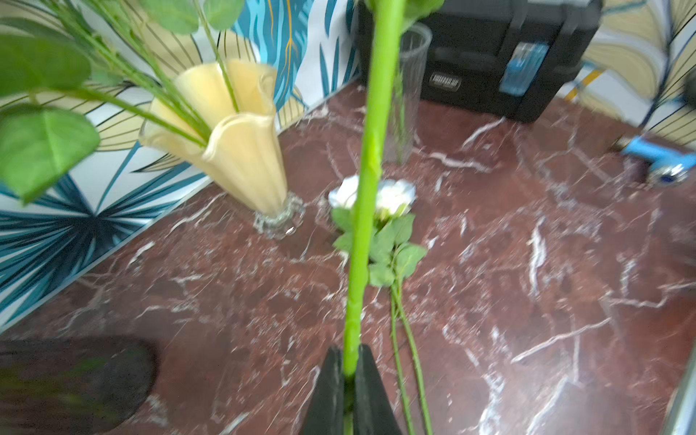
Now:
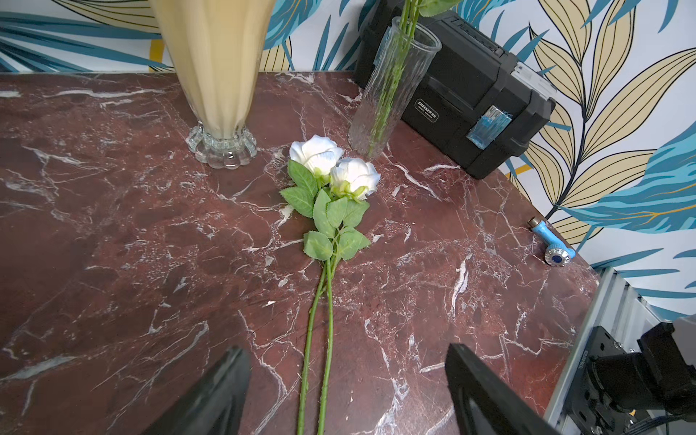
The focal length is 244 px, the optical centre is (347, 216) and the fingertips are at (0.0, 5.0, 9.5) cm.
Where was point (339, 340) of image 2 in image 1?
[424, 353]
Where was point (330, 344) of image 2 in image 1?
[416, 359]
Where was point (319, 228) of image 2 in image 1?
[375, 260]
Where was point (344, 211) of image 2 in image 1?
[393, 233]
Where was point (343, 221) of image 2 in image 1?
[395, 242]
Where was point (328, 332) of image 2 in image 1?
[412, 349]
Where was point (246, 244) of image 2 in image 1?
[324, 293]
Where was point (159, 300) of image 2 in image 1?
[281, 359]
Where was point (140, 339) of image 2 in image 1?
[280, 391]
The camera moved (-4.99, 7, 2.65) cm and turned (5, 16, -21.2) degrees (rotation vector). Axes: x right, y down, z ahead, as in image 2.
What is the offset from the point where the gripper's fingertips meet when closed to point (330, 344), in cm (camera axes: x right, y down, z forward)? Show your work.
In image 1: (416, 359)
Lens distortion: small
Without the rotation = (416, 359) rotated by (-5, -16, 21.2) degrees = (287, 391)
Parallax in y = 391 - 344 = 47 px
Pixels from centre = 391 - 216 = 175 px
Depth = (focal length * move down - pixels from centre * move ahead) / parallax = (244 * 7 - 175 * 2.65) / 47 = (1708 - 463.75) / 47 = 1244.25 / 47 = 26.5 cm
Right of the camera ~ -1.9 cm
Down from the camera ~ 13.1 cm
Offset = (right, down, depth) - fingertips = (-1.9, 13.1, 26.5) - (0.0, 5.0, 9.5) = (-1.9, 8.1, 17.0) cm
If I closed now, would that point be between the fingertips? no
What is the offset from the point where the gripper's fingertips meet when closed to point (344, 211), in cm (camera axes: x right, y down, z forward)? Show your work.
In image 1: (393, 233)
Lens distortion: small
Without the rotation = (393, 233) rotated by (-5, -16, 21.2) degrees = (313, 257)
Parallax in y = 257 - 211 = 46 px
Pixels from centre = 257 - 216 = 41 px
Depth = (focal length * move down - pixels from centre * move ahead) / parallax = (244 * 7 - 41 * 2.65) / 46 = (1708 - 108.65) / 46 = 1599.35 / 46 = 34.8 cm
Right of the camera = (x - centre x) * depth / focal length = (344 - 347) * 34.8 / 244 = -0.4 cm
Down from the camera = (y - centre y) * depth / focal length = (211 - 216) * 34.8 / 244 = -0.7 cm
Offset = (right, down, depth) - fingertips = (-0.4, -0.7, 34.8) - (0.0, 5.0, 9.5) = (-0.4, -5.7, 25.3) cm
If I closed now, would that point be between the fingertips? no
